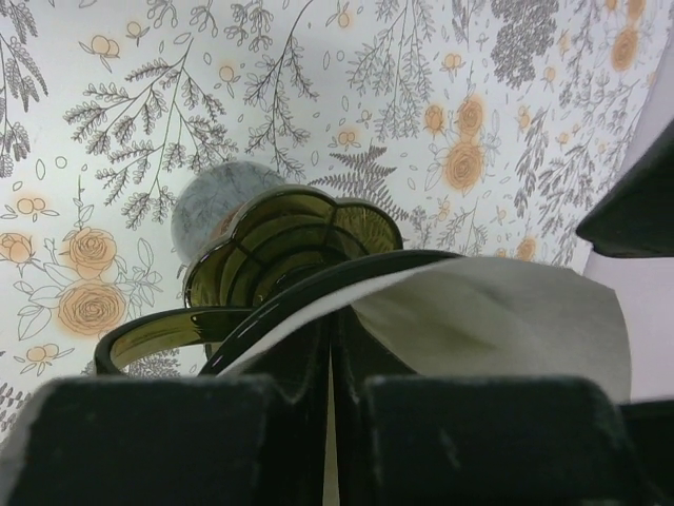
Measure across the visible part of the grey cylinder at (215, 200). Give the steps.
Real span ≈ 7.6 cm
Edges: (172, 238), (257, 165)
Span in the image = √((257 − 172)² + (238 − 165)²) = 112 px
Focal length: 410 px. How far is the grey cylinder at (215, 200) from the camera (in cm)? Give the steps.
Depth = focal length × real span ÷ span in the image = 410 × 7.6 ÷ 112 = 27.8 cm
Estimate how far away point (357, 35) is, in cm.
28.7
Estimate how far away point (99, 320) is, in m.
0.274
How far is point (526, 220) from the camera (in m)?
0.429
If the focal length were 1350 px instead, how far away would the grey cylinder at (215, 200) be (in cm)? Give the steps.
Depth = focal length × real span ÷ span in the image = 1350 × 7.6 ÷ 112 = 91.6 cm
